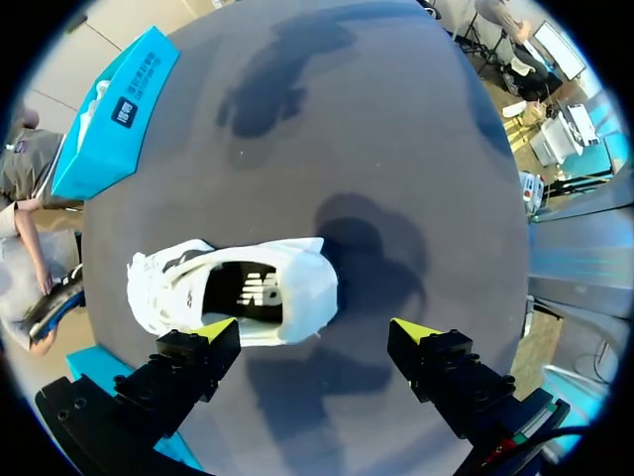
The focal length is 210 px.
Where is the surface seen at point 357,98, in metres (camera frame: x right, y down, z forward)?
(0.054, -0.188, 0.222)

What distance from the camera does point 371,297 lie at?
0.213 meters

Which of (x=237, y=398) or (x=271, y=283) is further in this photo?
(x=237, y=398)

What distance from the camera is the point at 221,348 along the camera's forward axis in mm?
78

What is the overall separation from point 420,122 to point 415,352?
0.261 m

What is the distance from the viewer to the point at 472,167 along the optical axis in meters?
0.201

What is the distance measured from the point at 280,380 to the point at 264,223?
0.640 ft

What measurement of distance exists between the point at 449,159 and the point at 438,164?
20 millimetres

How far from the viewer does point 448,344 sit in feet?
0.203

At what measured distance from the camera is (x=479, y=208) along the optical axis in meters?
0.199

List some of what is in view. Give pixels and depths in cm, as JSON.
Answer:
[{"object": "dark insole", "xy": [253, 288], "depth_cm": 18.5}]

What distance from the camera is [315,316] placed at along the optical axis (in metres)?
0.119

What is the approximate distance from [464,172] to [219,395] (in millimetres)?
461

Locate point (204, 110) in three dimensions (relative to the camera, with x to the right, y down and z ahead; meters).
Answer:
(-0.177, -0.211, 0.251)

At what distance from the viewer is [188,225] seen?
243 millimetres

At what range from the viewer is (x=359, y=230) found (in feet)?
0.713

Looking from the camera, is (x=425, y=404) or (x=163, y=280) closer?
(x=163, y=280)
